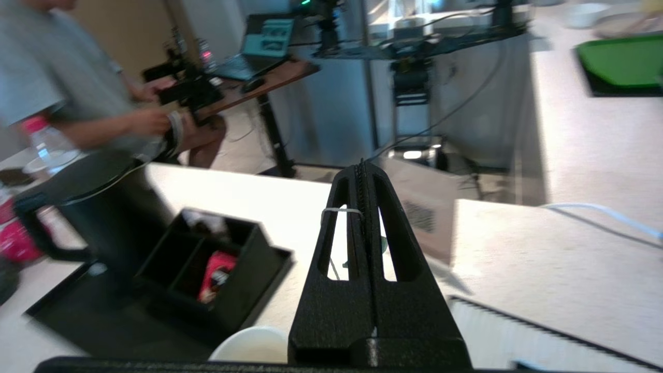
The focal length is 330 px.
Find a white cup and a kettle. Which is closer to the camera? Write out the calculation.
White cup: at (256, 345), depth ≈ 33.3 cm
Kettle: at (100, 192), depth ≈ 43.6 cm
Depths: 33.3 < 43.6
Closer to the camera: white cup
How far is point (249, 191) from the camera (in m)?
0.672
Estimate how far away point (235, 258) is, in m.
0.449
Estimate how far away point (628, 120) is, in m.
0.639
